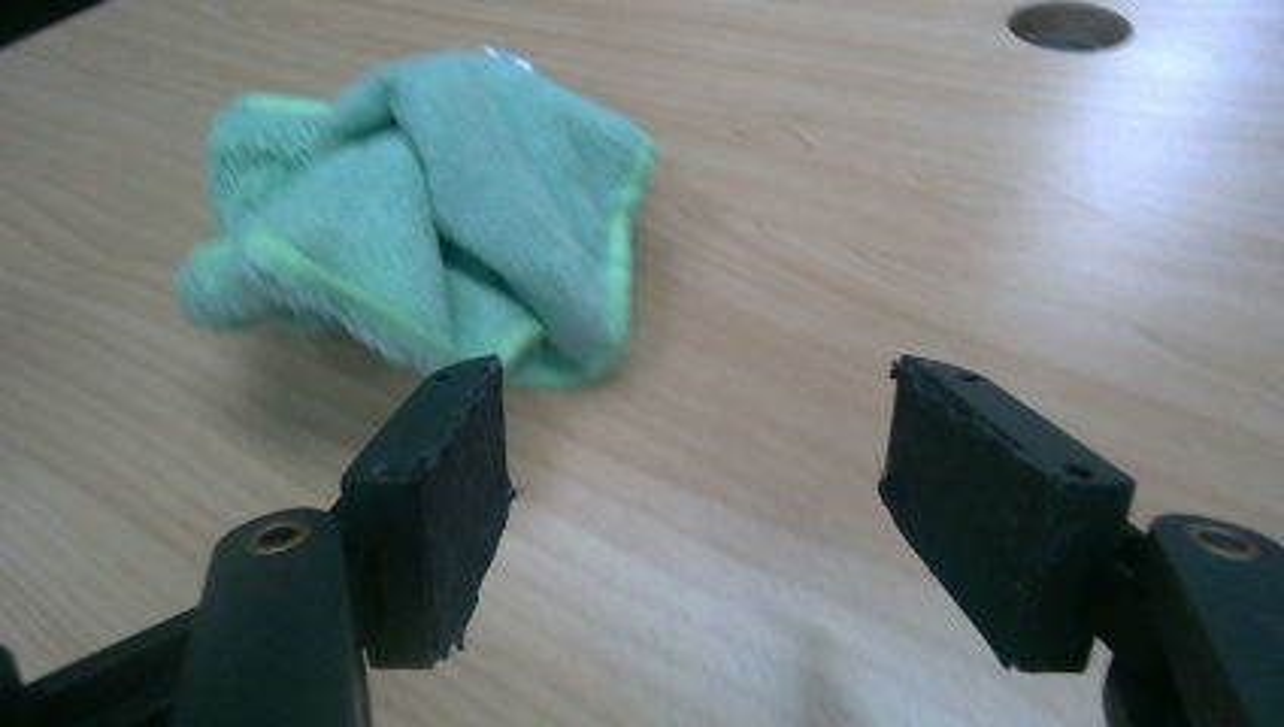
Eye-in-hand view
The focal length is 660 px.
Measured along its longest side, the towel is about 136 mm.
